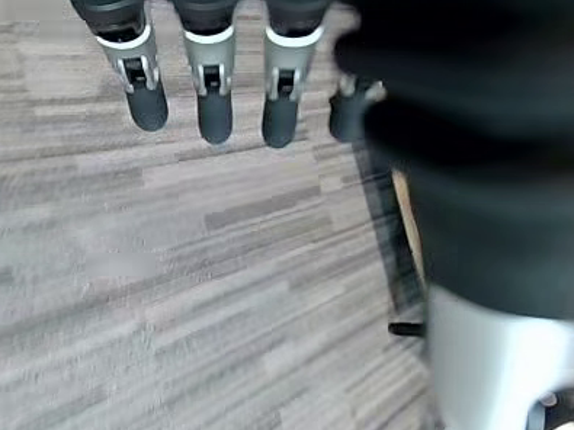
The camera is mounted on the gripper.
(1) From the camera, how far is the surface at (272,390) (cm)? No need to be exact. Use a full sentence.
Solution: Relative to the camera, the surface at (272,390) sits at a depth of 78 centimetres.
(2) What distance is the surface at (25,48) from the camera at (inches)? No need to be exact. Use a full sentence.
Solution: From the viewpoint of this photo, the surface at (25,48) is 22 inches away.
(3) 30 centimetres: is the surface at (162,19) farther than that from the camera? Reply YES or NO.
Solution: YES
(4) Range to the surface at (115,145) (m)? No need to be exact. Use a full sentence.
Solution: The surface at (115,145) has a depth from the camera of 0.64 metres.
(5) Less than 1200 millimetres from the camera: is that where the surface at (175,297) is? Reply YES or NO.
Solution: YES
